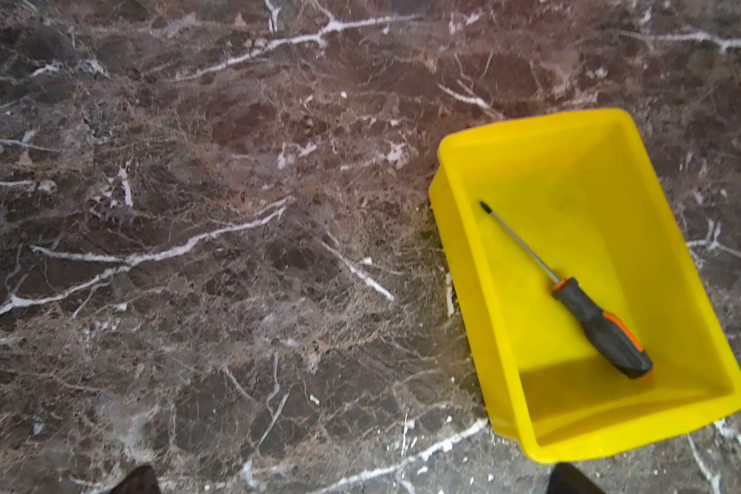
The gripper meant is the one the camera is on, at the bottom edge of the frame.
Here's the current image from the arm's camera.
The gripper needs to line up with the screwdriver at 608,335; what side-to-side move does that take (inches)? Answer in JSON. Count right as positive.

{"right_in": 8.7}

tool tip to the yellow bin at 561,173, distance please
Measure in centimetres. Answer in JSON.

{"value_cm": 40.1}

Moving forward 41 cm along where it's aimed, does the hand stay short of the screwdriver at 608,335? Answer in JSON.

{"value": false}

